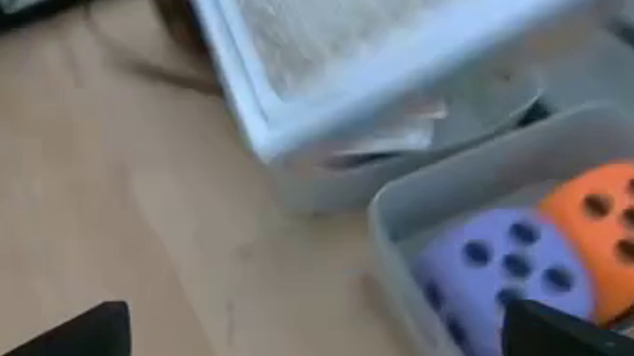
To tap the purple die at 499,277 on the edge nearest to the gripper, which edge should the gripper aim for, right or left as seen by the camera? Answer: left
If this photo were rotated 90 degrees clockwise, would the orange die at 631,217 be above or below the purple die at 499,277? Answer: below
If the goal is to get the orange die at 631,217 nearer the photo's vertical midline, should I tap its right or left side? Answer: right
